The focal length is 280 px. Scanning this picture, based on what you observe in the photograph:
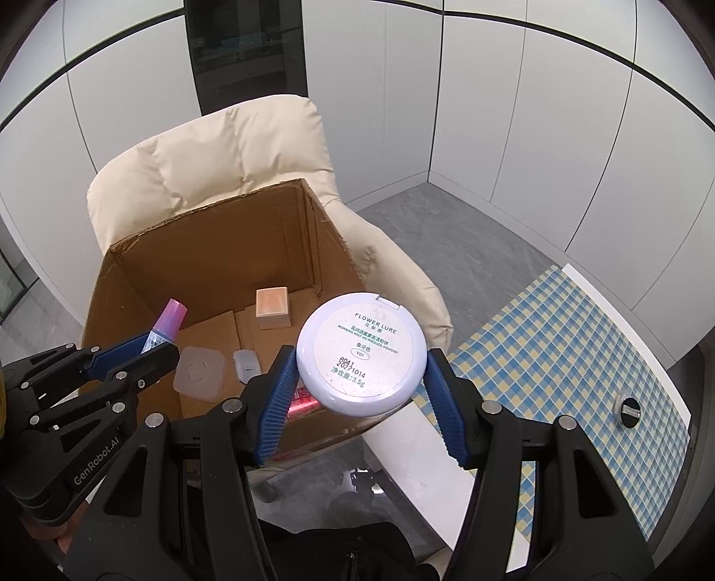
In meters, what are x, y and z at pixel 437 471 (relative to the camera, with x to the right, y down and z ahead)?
(0.093, 0.223, 0.257)

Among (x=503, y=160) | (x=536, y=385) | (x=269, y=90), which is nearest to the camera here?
(x=536, y=385)

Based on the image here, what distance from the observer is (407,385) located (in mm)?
103

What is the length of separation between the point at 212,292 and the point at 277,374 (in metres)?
0.364

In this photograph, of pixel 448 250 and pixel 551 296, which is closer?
pixel 551 296

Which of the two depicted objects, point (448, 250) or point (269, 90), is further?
point (448, 250)

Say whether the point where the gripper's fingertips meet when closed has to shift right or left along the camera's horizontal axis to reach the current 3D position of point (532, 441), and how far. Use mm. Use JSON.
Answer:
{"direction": "right", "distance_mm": 52}

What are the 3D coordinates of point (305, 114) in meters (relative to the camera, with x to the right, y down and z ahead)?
(-0.101, -0.320, 0.451)

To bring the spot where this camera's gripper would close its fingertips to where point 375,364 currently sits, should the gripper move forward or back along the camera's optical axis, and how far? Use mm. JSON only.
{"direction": "back", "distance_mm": 22}

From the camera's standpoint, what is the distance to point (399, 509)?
21.07 inches

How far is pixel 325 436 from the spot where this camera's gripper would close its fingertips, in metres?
0.154

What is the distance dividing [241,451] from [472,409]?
71 mm

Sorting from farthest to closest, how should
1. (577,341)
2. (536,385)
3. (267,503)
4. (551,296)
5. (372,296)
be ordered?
1. (267,503)
2. (551,296)
3. (577,341)
4. (536,385)
5. (372,296)

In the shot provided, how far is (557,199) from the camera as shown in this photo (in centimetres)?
94.3

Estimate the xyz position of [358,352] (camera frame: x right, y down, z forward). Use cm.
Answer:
(0.0, 2.9, 11.0)

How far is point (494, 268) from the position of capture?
108.0cm

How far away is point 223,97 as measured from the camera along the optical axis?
2.037 feet

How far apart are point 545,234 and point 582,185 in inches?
13.00

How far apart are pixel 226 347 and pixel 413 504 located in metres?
0.355

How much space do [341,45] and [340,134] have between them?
37.9 cm

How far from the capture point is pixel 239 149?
45.8 cm

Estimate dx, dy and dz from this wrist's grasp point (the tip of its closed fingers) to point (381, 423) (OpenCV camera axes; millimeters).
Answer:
(28, 136, 174)

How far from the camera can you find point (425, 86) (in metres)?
1.062

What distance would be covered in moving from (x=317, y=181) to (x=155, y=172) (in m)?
0.327

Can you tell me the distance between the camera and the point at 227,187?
48.3cm

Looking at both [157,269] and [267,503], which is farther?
[267,503]

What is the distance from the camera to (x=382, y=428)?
299 millimetres
